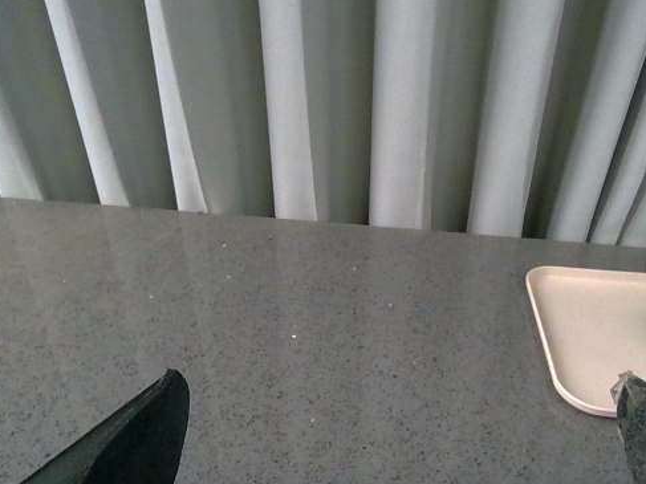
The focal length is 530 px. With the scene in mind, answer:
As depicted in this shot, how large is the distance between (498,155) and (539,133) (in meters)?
0.052

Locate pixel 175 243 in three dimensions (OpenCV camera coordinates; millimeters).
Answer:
(-180, 3, 660)

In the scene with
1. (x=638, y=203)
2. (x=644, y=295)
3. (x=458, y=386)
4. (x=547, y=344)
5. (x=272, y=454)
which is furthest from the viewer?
(x=638, y=203)

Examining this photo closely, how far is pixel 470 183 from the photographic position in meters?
0.687

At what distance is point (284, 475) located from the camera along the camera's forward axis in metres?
0.352

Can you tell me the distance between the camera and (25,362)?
46.5 centimetres

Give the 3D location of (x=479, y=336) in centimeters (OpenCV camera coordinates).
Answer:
(14.7, 8.9, 48.7)

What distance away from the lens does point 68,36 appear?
626 mm

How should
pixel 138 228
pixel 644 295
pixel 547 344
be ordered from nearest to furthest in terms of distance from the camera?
pixel 547 344, pixel 644 295, pixel 138 228

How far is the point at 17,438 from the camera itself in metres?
0.388

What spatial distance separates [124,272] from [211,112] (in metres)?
0.221

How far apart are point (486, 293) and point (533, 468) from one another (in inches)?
8.88

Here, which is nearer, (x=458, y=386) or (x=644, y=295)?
(x=458, y=386)

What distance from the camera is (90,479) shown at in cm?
7.0

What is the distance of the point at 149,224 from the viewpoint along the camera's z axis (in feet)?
2.330

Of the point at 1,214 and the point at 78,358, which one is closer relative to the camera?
the point at 78,358

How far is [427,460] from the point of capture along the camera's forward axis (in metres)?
0.360

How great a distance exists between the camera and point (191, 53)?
0.618 m

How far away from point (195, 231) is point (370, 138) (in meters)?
0.252

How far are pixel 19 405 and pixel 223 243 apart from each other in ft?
0.971

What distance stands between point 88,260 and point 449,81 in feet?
1.518

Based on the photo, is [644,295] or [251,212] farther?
[251,212]

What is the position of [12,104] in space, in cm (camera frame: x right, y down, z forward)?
(-40.1, -17.7, 71.5)
